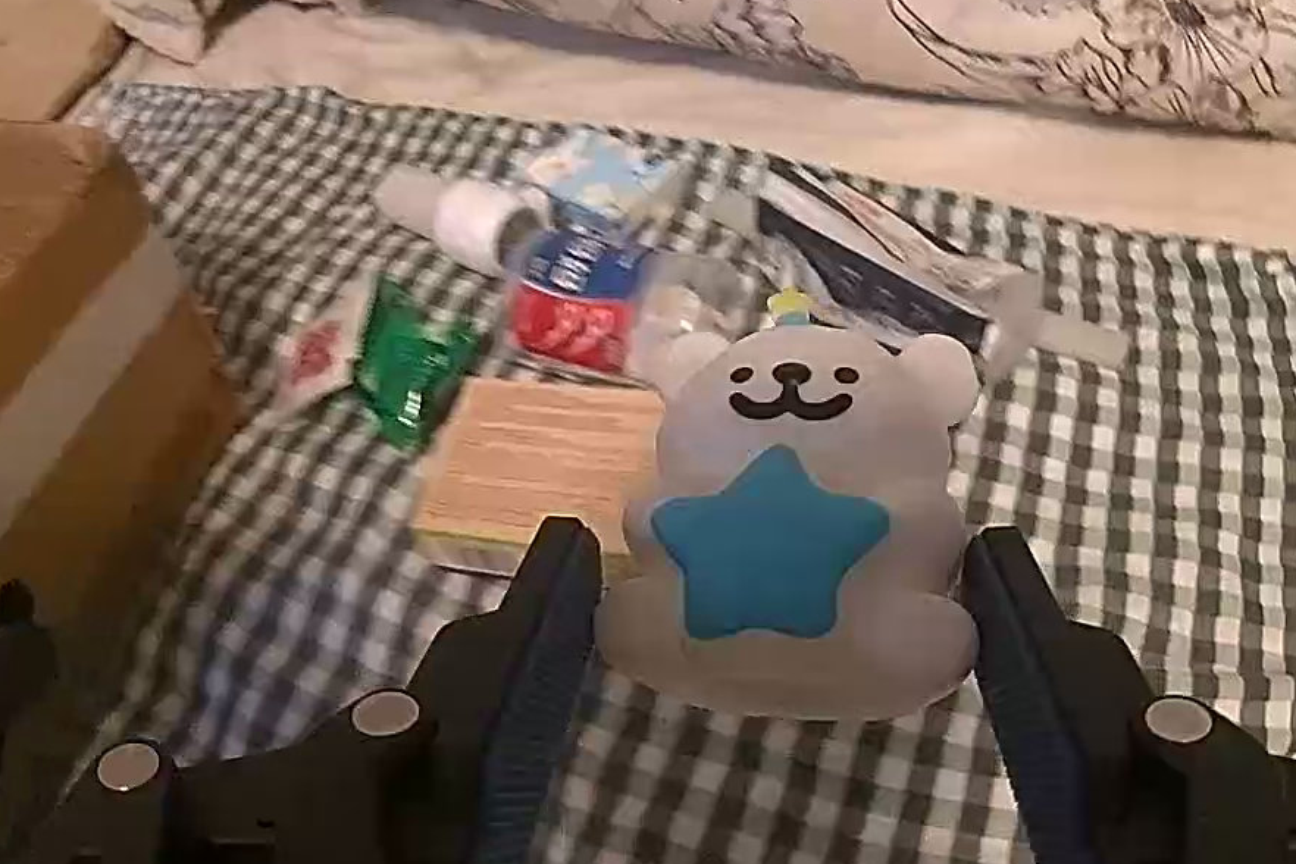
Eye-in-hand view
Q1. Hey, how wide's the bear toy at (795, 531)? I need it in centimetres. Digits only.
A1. 4.4

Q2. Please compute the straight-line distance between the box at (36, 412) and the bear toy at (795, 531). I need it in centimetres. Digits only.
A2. 27.7

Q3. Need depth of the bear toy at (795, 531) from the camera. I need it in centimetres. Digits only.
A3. 11.0

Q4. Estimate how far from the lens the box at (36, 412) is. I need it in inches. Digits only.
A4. 8.9

